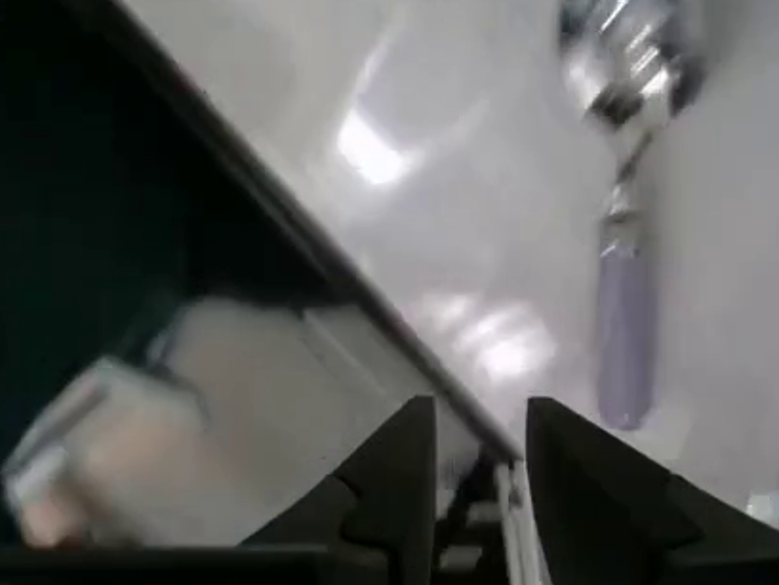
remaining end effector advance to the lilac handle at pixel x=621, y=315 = 0.088 metres
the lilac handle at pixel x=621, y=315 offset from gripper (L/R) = 0.050 metres to the right
